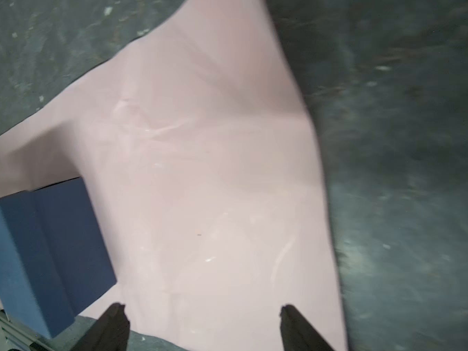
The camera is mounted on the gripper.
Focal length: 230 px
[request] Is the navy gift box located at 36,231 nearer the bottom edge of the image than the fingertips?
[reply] No.
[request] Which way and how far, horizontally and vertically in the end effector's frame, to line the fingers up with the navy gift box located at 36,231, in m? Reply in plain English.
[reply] To line the gripper up with the navy gift box located at 36,231 in its own frame, it should move 0.152 m to the left and 0.047 m down.
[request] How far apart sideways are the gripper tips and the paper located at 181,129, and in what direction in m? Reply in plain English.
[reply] Relative to the jaws, the side-to-side position of the paper located at 181,129 is 0.015 m to the left.
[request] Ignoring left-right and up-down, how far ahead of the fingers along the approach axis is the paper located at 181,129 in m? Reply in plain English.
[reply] To be level with the paper located at 181,129, the gripper must still advance 0.115 m.
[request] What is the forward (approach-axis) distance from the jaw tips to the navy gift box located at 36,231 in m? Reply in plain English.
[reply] The fingertips would come level with the navy gift box located at 36,231 after a forward move of 0.113 m.
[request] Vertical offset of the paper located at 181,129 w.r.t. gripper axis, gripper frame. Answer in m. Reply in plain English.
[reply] The up/down offset of the paper located at 181,129 from the tool axis, in the gripper's own frame, is 0.041 m up.
